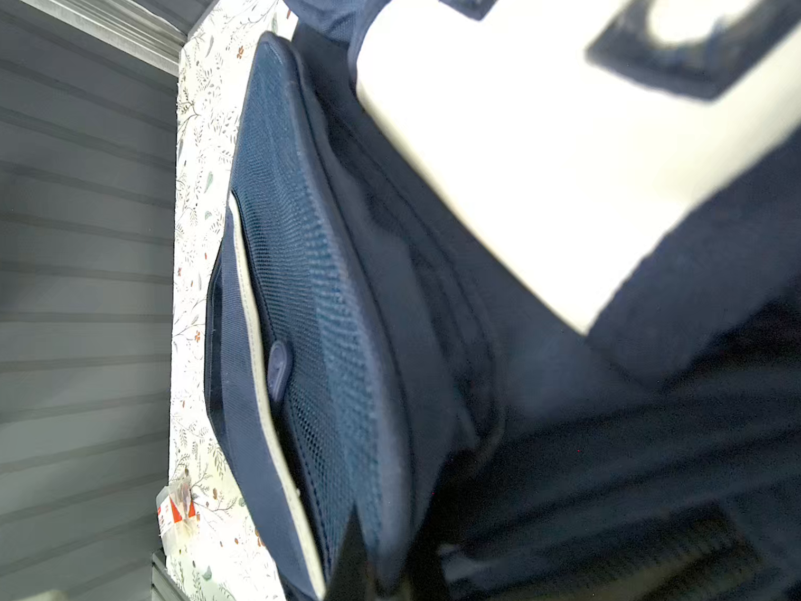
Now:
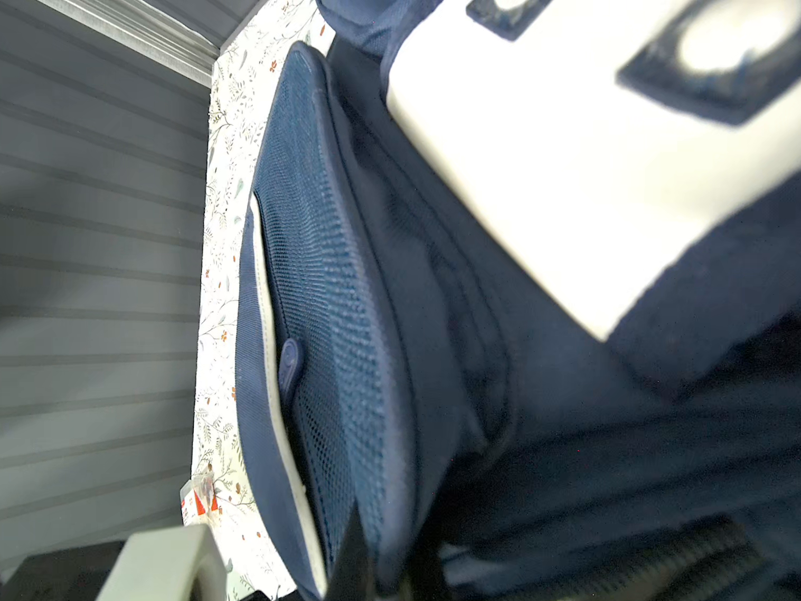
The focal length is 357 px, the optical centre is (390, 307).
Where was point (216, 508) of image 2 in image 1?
[193, 515]
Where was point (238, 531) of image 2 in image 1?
[216, 537]
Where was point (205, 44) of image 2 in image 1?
[171, 30]
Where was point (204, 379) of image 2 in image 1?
[179, 382]
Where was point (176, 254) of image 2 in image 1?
[146, 252]
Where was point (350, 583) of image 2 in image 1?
on the gripper
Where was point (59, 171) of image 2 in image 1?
[17, 168]
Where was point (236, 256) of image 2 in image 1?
[208, 253]
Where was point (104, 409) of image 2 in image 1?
[75, 414]
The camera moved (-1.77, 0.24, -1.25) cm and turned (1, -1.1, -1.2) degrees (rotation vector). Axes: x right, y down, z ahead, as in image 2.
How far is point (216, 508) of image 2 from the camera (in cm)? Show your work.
Match in image 1: (193, 515)
Lens distortion: small, but non-square pixels can throw off triangulation
Depth by eye ≈ 45.3 cm
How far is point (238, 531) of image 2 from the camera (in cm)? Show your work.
Match in image 1: (216, 537)
Lens distortion: small, but non-square pixels can throw off triangulation
Depth by eye ≈ 41.3 cm
